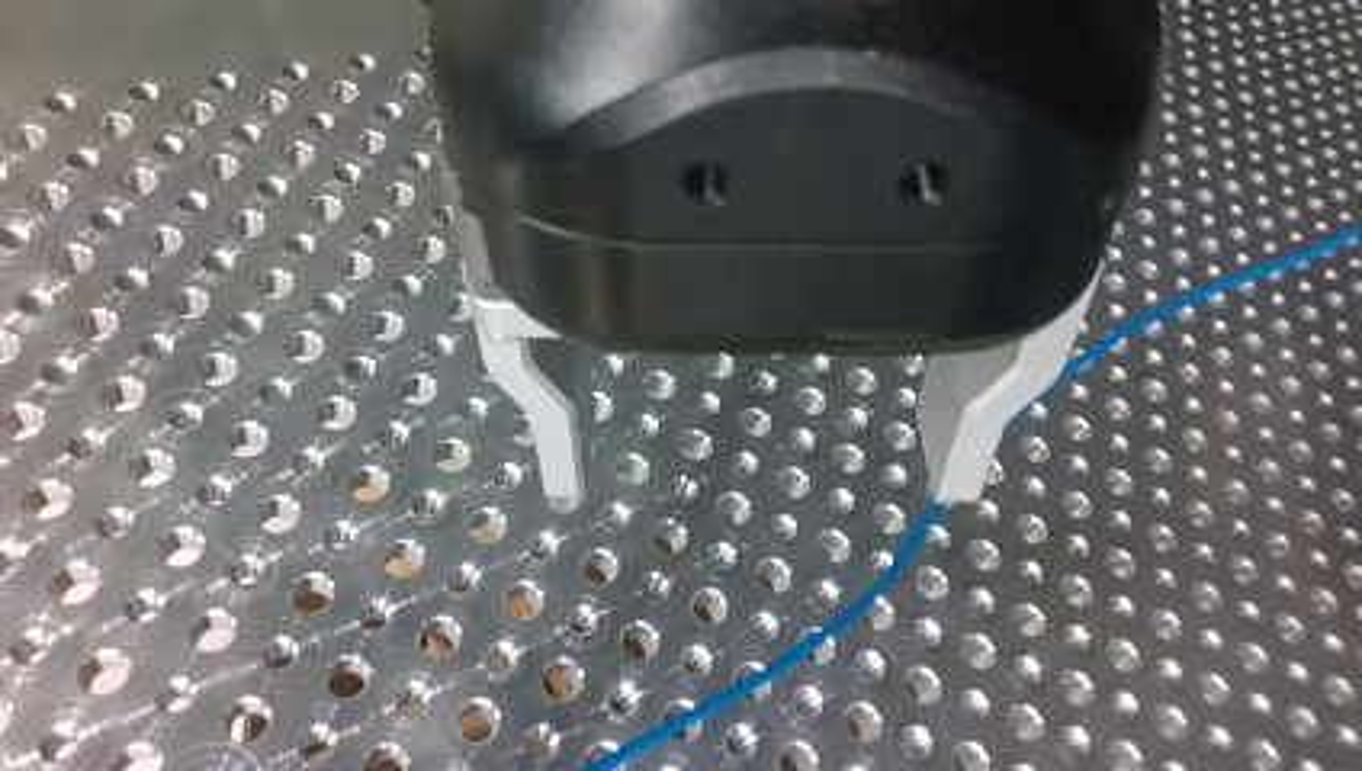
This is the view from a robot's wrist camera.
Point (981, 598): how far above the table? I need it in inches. 0.0 inches.
